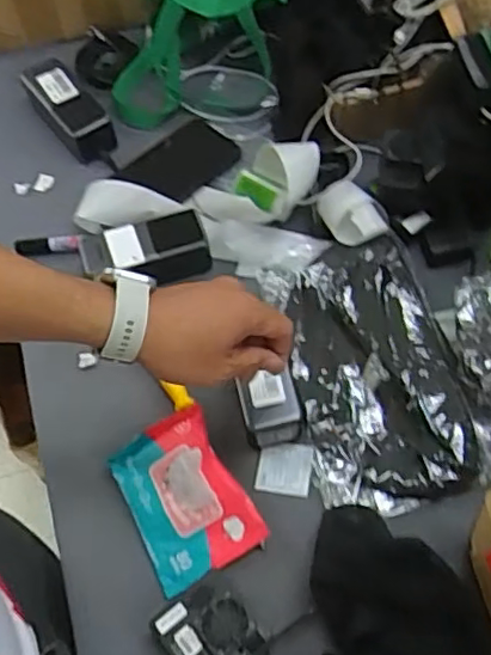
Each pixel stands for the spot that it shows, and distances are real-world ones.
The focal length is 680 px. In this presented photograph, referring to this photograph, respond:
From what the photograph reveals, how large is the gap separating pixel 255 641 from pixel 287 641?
0.098ft

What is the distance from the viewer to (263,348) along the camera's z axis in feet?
1.721

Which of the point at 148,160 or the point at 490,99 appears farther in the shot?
the point at 148,160

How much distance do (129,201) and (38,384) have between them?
0.213 metres

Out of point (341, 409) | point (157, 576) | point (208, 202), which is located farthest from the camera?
point (208, 202)

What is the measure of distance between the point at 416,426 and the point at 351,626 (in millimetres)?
196

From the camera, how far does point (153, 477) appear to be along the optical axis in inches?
24.43

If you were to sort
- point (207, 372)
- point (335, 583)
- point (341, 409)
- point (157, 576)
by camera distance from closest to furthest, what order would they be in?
point (207, 372) < point (335, 583) < point (157, 576) < point (341, 409)

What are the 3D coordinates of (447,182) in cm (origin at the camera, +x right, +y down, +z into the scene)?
(21.0, -15.0, 69.4)

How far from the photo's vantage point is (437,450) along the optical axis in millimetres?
607

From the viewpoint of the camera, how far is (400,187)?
27.71 inches

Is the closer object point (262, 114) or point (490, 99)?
point (490, 99)

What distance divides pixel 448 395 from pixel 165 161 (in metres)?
0.433

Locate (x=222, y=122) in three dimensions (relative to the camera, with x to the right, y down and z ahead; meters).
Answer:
(-0.027, -0.251, 0.850)

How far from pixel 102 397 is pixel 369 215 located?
332 mm

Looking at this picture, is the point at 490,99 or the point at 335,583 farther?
the point at 490,99

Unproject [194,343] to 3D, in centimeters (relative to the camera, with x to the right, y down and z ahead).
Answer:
(-3.5, 1.1, 47.1)

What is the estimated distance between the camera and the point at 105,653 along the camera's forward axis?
1.886 ft

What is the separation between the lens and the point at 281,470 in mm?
634

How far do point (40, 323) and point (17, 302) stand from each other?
0.019 m

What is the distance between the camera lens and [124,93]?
87.0 cm

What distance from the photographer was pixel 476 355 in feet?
2.069

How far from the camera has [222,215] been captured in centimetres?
77.1
